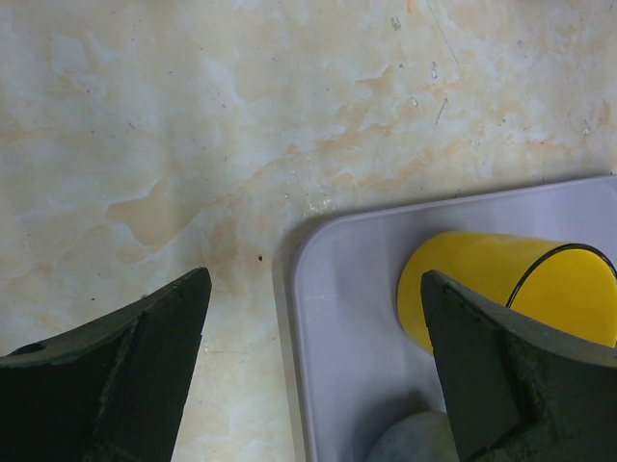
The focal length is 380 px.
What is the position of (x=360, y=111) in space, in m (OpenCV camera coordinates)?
(0.027, -0.071, 0.221)

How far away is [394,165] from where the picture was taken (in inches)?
9.20

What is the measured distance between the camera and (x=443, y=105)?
243 millimetres

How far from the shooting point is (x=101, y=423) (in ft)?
0.250

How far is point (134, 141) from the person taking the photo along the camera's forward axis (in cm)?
17.8

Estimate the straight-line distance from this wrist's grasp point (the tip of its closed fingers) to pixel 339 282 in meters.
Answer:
0.077

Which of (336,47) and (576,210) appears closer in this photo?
(336,47)

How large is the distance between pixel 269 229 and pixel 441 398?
6.89 inches

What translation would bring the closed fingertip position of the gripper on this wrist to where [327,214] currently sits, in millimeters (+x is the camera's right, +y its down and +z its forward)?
(7, -29, 71)

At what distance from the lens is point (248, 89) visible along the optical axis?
0.196 metres

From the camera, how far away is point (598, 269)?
18.7cm

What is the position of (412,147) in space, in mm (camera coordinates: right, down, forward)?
(62, -53, 237)

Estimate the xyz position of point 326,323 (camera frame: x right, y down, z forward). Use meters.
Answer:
(0.008, 0.055, 0.224)

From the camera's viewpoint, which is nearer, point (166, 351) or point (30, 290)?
point (166, 351)

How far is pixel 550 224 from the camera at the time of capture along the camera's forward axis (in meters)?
0.289

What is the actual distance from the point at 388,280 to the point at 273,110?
0.404 ft

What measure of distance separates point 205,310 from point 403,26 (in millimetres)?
199

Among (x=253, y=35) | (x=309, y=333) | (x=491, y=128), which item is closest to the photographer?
(x=253, y=35)

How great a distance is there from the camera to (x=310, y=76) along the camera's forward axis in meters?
0.208

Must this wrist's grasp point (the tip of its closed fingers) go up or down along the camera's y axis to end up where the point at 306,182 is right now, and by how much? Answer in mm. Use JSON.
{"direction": "up", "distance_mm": 47}

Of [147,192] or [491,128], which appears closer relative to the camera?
[147,192]

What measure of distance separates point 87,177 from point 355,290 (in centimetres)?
15.4

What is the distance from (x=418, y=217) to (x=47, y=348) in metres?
0.208

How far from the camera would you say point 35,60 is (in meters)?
0.160

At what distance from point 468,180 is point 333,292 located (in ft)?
0.403

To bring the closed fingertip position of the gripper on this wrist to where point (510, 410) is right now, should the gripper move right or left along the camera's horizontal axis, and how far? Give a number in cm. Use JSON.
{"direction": "right", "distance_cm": 4.2}

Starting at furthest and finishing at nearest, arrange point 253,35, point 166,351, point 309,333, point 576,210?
point 576,210
point 309,333
point 253,35
point 166,351
